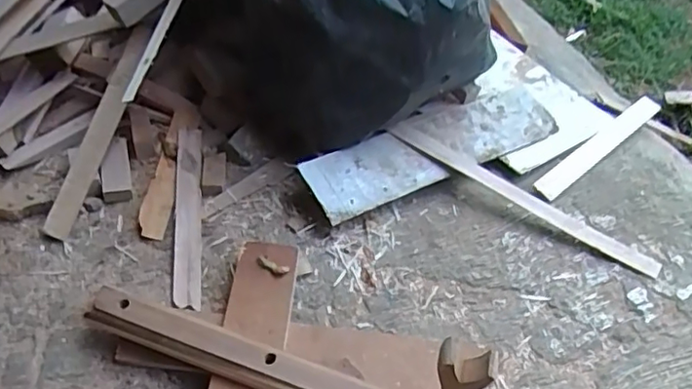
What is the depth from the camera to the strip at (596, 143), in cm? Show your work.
Opposite edges: (540, 194), (655, 102)
True size across the view ≈ 18.5 cm
Size in pixels = √((655 − 540)² + (194 − 102)²) = 147 px
Focal length ≈ 600 px
Depth = focal length × true size / size in pixels = 600 × 18.5 / 147 = 75.5 cm
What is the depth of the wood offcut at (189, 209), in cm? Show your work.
Opposite edges: (189, 128), (186, 308)
True size across the view ≈ 20.3 cm
Size in pixels = √((189 − 186)² + (308 − 128)²) = 180 px
Depth = focal length × true size / size in pixels = 600 × 20.3 / 180 = 67.7 cm
